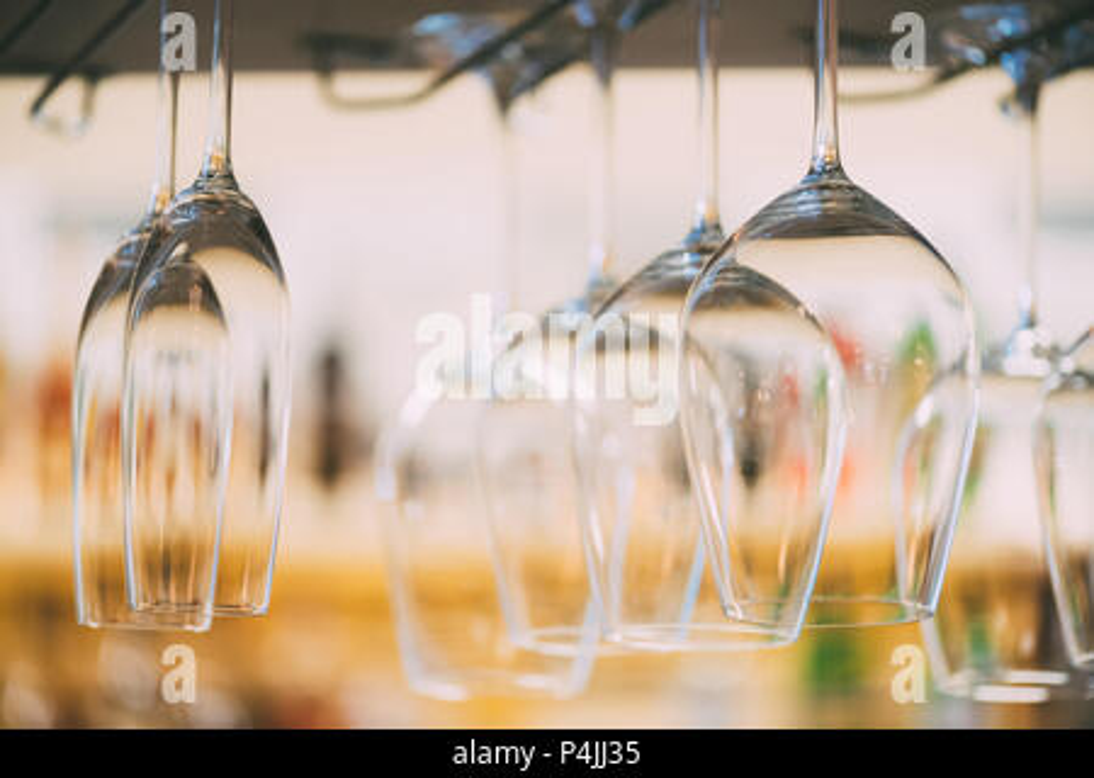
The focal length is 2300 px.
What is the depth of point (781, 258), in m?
0.549
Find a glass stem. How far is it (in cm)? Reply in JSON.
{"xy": [601, 151], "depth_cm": 71.4}
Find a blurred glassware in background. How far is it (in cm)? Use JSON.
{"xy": [485, 492], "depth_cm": 69.1}
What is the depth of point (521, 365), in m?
0.672
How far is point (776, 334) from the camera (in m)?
0.539
